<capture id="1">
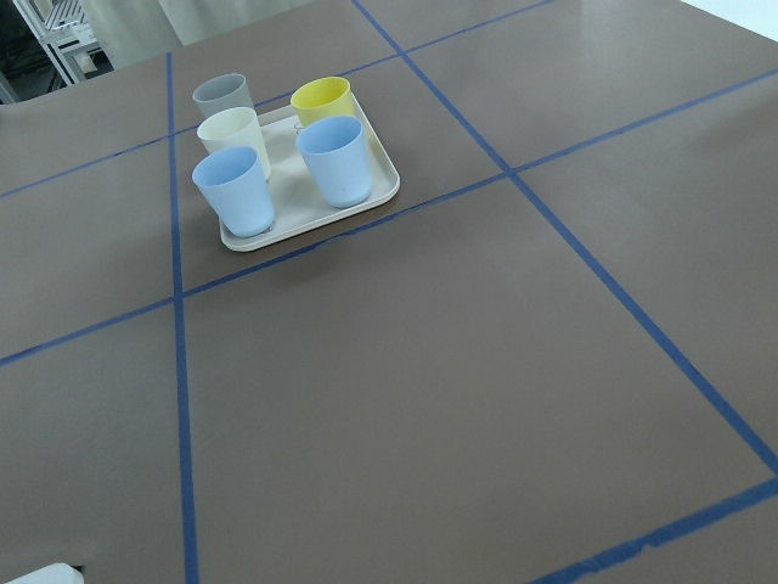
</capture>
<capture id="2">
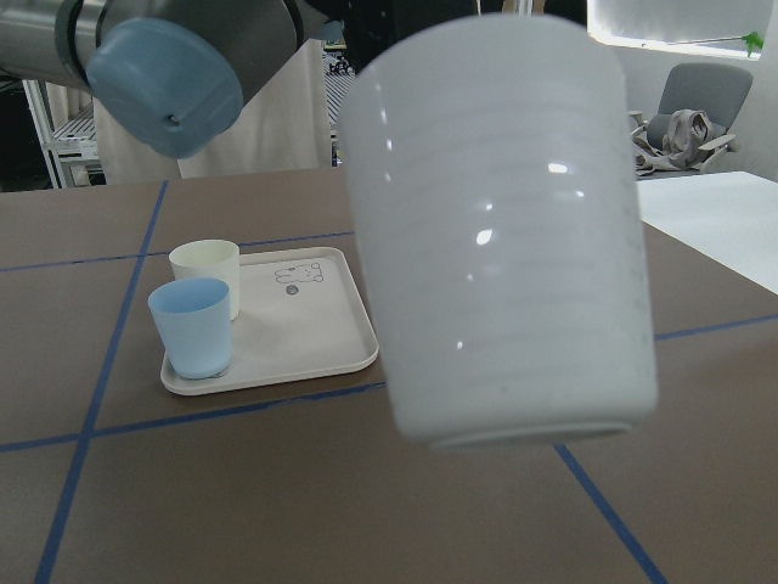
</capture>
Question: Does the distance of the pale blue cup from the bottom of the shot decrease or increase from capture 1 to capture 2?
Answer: Decrease.

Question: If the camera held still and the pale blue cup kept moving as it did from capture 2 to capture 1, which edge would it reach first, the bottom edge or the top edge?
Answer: The top edge.

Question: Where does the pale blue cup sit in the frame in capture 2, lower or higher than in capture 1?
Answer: Lower.

